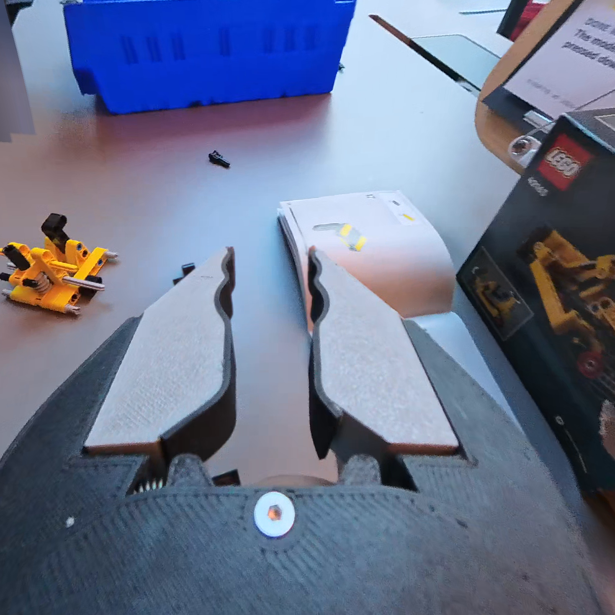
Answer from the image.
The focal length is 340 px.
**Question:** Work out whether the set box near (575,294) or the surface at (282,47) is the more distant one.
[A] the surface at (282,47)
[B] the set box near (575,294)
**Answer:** A

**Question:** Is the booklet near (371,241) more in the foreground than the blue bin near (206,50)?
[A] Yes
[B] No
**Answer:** A

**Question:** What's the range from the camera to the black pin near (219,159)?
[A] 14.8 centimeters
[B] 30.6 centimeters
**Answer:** B

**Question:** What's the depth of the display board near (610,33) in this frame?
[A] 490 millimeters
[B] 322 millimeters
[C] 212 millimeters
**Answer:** C

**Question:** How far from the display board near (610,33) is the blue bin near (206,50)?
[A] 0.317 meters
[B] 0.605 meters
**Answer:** A

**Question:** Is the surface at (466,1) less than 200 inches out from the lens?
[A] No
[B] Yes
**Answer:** B

